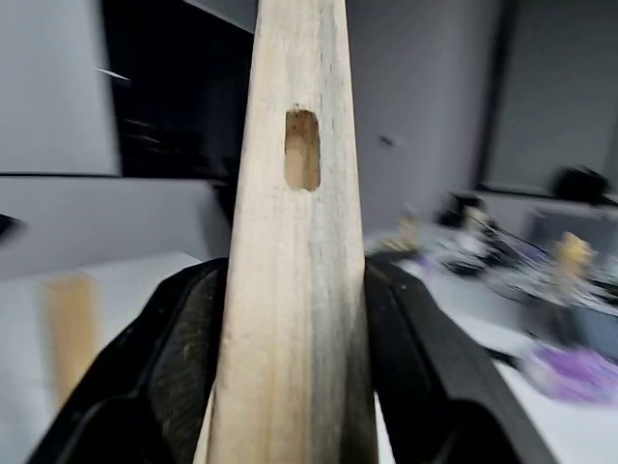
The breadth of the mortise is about 1.1 cm.
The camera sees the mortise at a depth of 9.7 cm.
